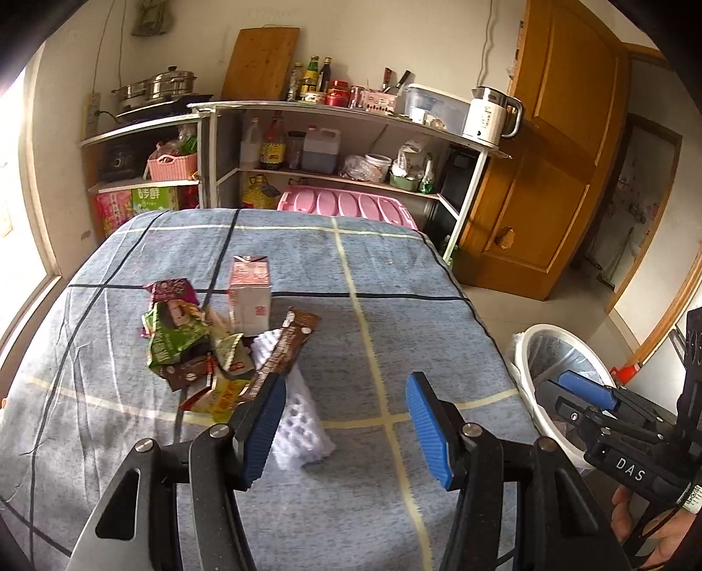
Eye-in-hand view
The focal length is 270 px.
Verify: the pink storage box at (347, 207) has smaller depth from the camera than the bin at (545, 357). Answer yes or no.
Answer: No.
Which one is more distant from the lens: the white foam sheet at (299, 422) or the wooden door at (549, 176)?
Answer: wooden door
Does the pink-and-white milk carton at (250, 297) lie beyond 33cm of the camera? Answer yes or no.
Answer: No.
Which is farther away in this picture, the kettle at (492, 114) or the spot at (337, 120)?
Answer: spot at (337, 120)
how about the spot at (395, 389), is it farther than 43cm from the camera
Answer yes or no.
Answer: No.
At what distance from the camera does the spot at (316, 288) appear, in centimetres? Just the number.
Answer: 31.7
What is the depth value of the spot at (123, 304), in centimetres? Just the number.
Answer: 23.4
distance from camera to the spot at (310, 441), in centimetres? Just the number.
Answer: 15.9
